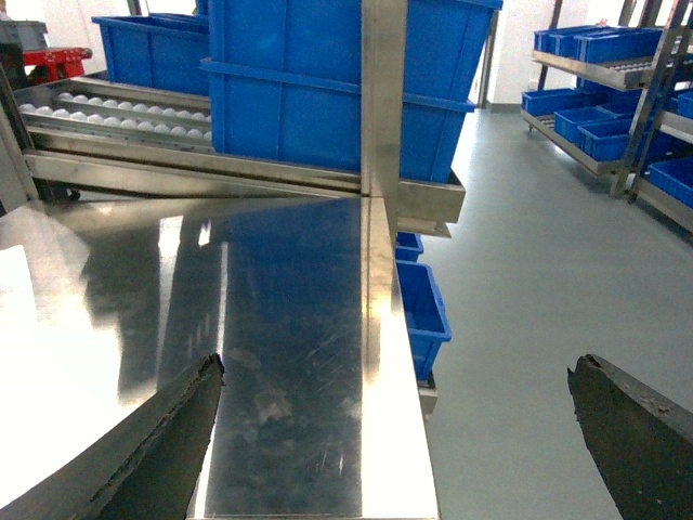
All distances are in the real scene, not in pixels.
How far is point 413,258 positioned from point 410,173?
64.9cm

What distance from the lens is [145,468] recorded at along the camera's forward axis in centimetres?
7.4

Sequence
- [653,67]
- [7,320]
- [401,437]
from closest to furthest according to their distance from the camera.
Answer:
[401,437], [7,320], [653,67]

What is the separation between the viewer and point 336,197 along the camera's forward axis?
0.759 meters

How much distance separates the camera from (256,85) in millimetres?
747

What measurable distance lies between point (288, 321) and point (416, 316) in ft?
2.987

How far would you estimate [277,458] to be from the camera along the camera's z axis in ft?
1.013

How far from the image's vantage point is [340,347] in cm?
41.5

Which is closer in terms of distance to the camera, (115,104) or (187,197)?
(187,197)

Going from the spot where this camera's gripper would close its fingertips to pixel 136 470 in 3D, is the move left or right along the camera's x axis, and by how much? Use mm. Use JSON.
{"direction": "left", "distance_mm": 45}

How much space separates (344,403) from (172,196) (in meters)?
0.571

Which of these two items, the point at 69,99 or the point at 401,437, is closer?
the point at 401,437

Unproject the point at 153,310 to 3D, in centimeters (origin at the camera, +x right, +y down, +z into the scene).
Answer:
(-21.6, 4.4, 46.4)

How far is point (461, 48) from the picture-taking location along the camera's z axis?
70.1 centimetres

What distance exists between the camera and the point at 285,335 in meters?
0.430

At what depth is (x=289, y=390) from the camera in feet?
1.199

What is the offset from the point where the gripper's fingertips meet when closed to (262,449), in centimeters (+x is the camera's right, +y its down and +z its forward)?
(-7.6, 10.8, 21.5)

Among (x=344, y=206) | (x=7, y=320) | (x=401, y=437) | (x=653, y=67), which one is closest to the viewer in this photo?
(x=401, y=437)

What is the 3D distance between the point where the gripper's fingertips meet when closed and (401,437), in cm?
24.8

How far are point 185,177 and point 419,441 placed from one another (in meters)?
0.615

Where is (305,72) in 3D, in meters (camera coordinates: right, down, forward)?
(-0.081, -0.337, 0.732)

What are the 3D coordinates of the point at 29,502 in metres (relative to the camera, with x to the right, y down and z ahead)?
(-0.047, 0.034, 0.063)

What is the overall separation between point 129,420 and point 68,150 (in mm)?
860

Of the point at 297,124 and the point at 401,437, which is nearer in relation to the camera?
the point at 401,437

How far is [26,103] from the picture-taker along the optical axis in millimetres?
959

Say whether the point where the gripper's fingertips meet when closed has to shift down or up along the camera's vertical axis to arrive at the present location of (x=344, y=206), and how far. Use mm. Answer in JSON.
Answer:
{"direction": "up", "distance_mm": 129}

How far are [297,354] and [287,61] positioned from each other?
0.542 m
